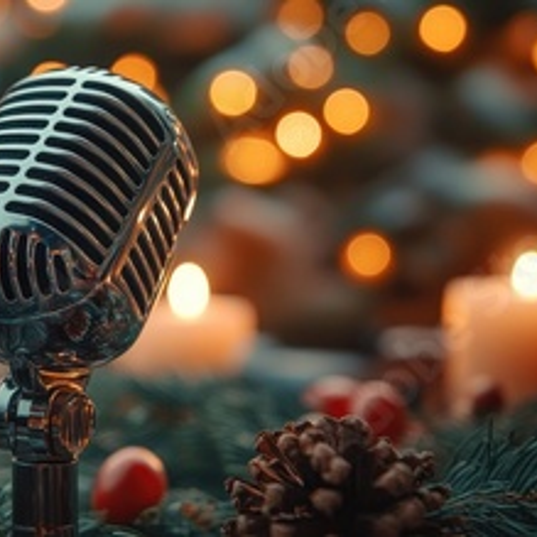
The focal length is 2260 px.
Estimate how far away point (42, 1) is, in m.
1.453
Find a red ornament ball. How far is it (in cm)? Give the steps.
Location: (128, 484)
Edge pixels: (104, 513), (155, 454)
Apparent size = sqrt((155 - 104)^2 + (513 - 454)^2) = 78 px
Real size ≈ 2.7 cm
Depth = focal length * real size / apparent size = 2260 * 2.7 / 78 = 78.2 cm
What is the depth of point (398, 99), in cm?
141.6
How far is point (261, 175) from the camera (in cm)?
144.5
